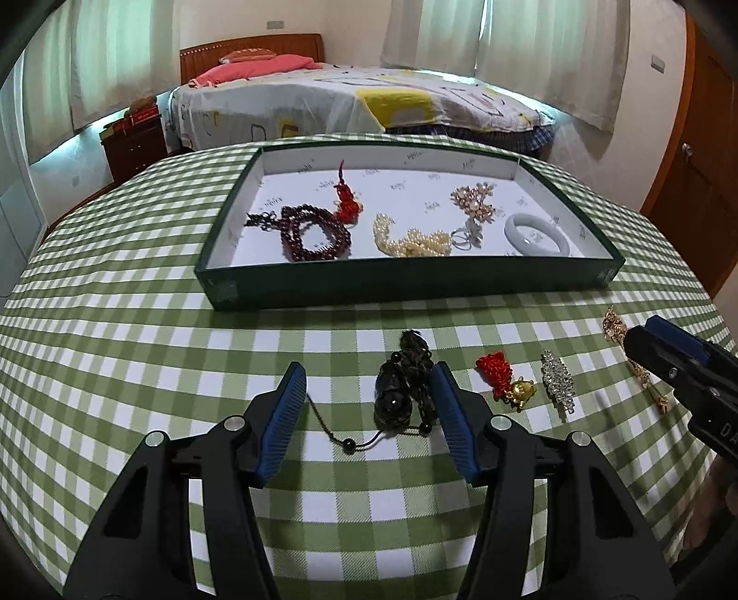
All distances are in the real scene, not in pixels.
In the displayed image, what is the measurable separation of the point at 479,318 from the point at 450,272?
3.6 centimetres

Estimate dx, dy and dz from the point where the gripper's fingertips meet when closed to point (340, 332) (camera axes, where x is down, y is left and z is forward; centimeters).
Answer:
(-1.6, 1.6, 2.4)

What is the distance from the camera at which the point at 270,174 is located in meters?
0.285

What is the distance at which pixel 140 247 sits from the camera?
0.653ft

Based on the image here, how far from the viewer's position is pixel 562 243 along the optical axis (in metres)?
0.223

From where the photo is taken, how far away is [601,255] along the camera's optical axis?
0.663 feet

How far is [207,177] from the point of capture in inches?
11.53

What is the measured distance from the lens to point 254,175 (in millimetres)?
248

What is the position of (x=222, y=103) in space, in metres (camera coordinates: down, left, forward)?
(-0.727, 0.552, 0.773)

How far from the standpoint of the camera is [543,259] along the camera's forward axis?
15.7 centimetres

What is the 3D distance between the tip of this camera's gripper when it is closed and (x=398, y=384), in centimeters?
1.6

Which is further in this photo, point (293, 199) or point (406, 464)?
point (293, 199)

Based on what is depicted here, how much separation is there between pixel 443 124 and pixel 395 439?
2.286 feet

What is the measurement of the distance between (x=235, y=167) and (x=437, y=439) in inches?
14.42

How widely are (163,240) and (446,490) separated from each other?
0.917ft

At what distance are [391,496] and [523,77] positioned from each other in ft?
5.965

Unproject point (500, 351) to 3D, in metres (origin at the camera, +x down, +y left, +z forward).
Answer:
(0.031, -0.076, 0.150)

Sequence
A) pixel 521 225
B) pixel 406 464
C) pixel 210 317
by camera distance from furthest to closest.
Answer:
pixel 521 225 → pixel 210 317 → pixel 406 464

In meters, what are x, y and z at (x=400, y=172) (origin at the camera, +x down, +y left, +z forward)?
(-0.141, -0.035, 0.298)

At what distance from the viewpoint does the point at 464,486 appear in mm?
100

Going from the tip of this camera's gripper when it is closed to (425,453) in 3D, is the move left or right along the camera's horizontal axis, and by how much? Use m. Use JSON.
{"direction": "right", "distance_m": 0.025}

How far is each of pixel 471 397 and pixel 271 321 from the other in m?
0.115

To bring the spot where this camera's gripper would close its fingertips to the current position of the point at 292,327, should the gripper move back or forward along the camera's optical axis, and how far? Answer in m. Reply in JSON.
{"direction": "forward", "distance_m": 0.024}

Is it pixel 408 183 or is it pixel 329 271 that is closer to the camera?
pixel 329 271

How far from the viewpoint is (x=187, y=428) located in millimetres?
108

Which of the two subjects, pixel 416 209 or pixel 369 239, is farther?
pixel 416 209

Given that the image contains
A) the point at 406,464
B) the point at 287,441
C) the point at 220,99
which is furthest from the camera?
the point at 220,99
